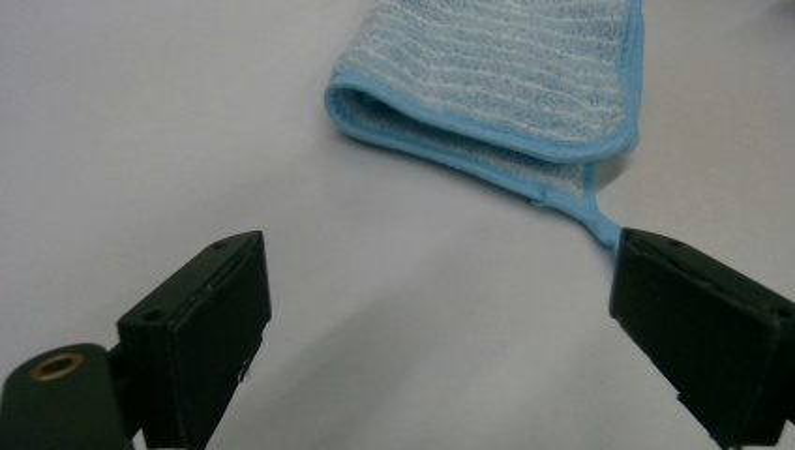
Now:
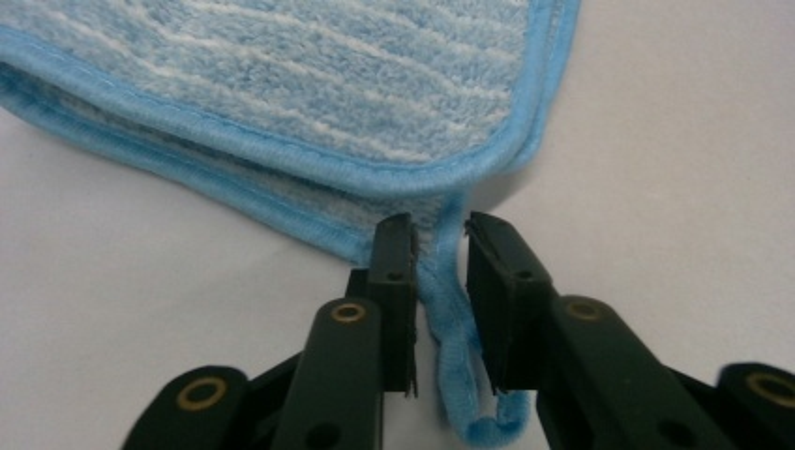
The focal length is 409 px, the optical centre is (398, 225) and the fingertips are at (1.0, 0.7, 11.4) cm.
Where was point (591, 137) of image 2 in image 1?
[663, 139]
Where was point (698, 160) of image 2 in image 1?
[735, 149]
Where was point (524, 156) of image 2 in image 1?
[632, 144]
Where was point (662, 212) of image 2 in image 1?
[721, 179]
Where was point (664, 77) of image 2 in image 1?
[699, 104]
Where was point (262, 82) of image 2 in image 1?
[485, 104]
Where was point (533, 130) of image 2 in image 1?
[636, 129]
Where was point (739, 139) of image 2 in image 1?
[758, 137]
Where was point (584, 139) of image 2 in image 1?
[659, 140]
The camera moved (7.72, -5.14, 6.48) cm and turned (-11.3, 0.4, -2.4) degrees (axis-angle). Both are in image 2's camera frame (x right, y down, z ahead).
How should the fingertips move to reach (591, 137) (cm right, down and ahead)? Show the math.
Match in image 1: (663, 139)
Lens distortion: small
Without the rotation = (663, 139) rotated by (11.3, -0.4, 2.4) degrees = (680, 63)
Shift in x = 680 − 591 = 89 px
Pixels from centre = 680 − 398 = 282 px
Depth = (focal length × move right − pixels from centre × move ahead) ÷ shift = (409 × 7.72 − 282 × 6.48) ÷ 89 = (3157.48 − 1827.36) ÷ 89 = 1330.12 ÷ 89 = 14.9 cm
Right of the camera = (x − centre x) × depth ÷ focal length = (591 − 398) × 14.9 ÷ 409 = 7.0 cm
Down from the camera = (y − centre y) × depth ÷ focal length = (137 − 225) × 14.9 ÷ 409 = -3.2 cm
From the fingertips = (right, down, depth) − fingertips = (7.0, -3.2, 14.9) − (1.0, 0.7, 11.4) = (6.0, -3.9, 3.5) cm
If I closed now, would that point be between the fingertips? no
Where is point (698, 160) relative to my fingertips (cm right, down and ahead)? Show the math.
Match in image 1: (735, 149)
Lens distortion: small
Without the rotation = (735, 149) rotated by (11.3, -0.4, 2.4) degrees = (753, 77)
Shift in y = 77 − 160 = -83 px
Pixels from centre = 77 − 225 = -148 px
Depth = (focal length × move down − pixels from centre × move ahead) ÷ shift = (409 × (-5.14) − (-148) × 6.48) ÷ (-83) = (-2102.26 − (-959.04)) ÷ (-83) = -1143.22 ÷ (-83) = 13.8 cm
Right of the camera ≈ 10.3 cm
Down from the camera ≈ -2.2 cm
From the fingertips = (right, down, depth) − fingertips = (10.3, -2.2, 13.8) − (1.0, 0.7, 11.4) = (9.3, -2.9, 2.4) cm
If I closed now, would that point be between the fingertips? no
